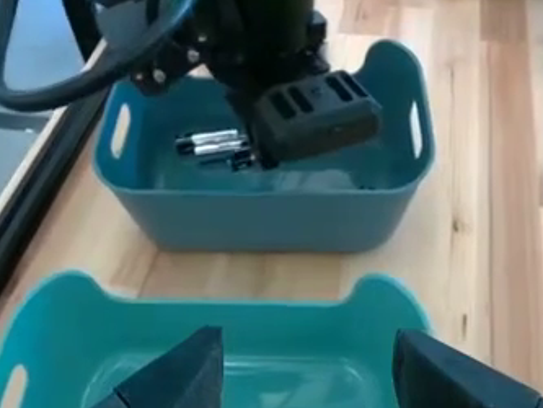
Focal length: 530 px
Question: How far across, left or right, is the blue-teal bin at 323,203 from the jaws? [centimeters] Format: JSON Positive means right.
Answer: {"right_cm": 2.2}

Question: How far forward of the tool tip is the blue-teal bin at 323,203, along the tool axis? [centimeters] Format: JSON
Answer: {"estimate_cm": 19.9}

